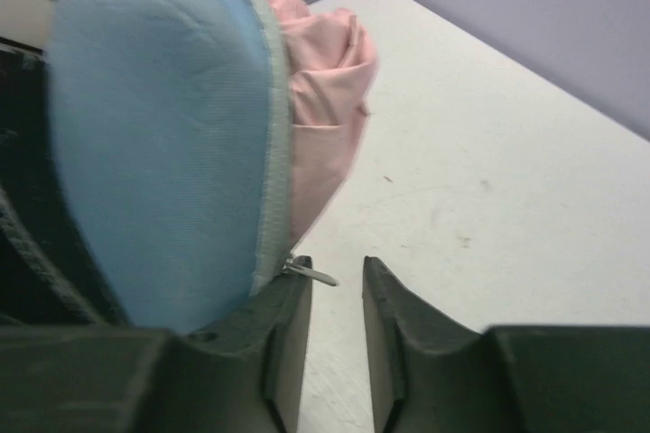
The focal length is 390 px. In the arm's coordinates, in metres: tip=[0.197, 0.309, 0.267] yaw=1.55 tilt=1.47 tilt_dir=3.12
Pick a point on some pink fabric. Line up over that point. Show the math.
Pink fabric: at (331, 50)
Going straight down, the gripper lands at: (335, 263)
Gap right in the image ≈ -0.001 m
Gap up in the image ≈ 0.023 m
Image right, in the arm's axes = (cos(yaw), sin(yaw)) = (cos(1.55), sin(1.55)) = (0.021, 1.000)
Image up, in the arm's axes = (-sin(yaw), cos(yaw)) = (-1.000, 0.021)
Move = gap right × image right + gap up × image up = -0.001 × (0.021, 1.000) + 0.023 × (-1.000, 0.021) = (-0.023, -0.001) m
Goal = tip + move = (0.197, 0.309) + (-0.023, -0.001) = (0.174, 0.308) m
Distance to move = √((-0.023)² + (-0.001)²) = 0.023 m
Lined up already (within 0.02 m)? 0.023 ≥ 0.02, so no
